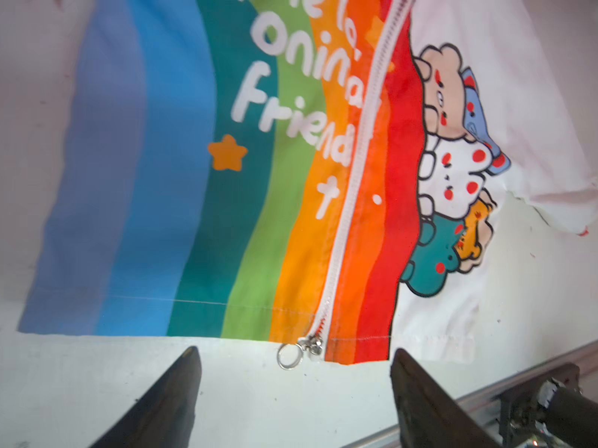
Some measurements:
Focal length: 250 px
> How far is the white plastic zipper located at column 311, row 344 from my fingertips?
4.5 in
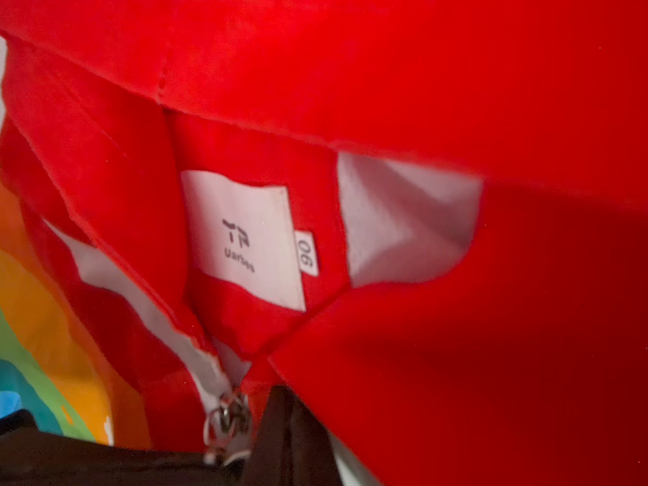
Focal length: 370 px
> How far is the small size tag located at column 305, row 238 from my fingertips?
1.6 in
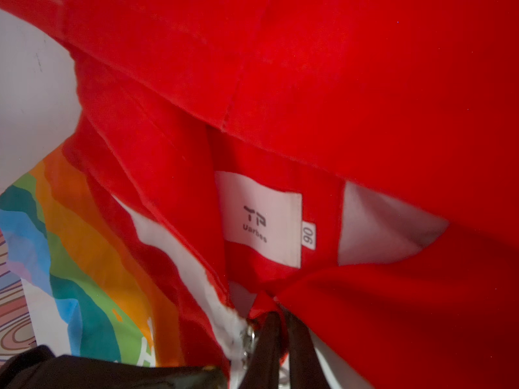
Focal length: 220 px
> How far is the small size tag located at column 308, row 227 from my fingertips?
1.5 in
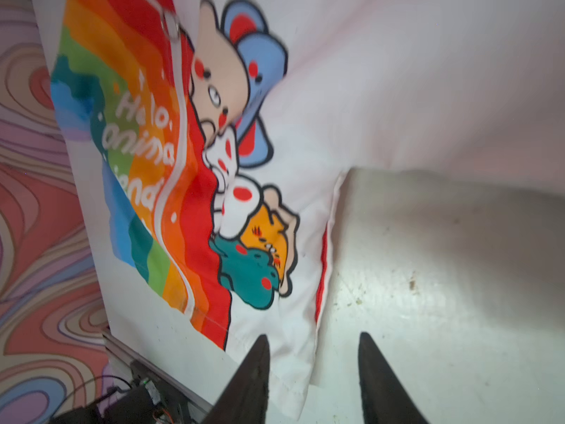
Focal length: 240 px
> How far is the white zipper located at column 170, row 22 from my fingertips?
10.4 in
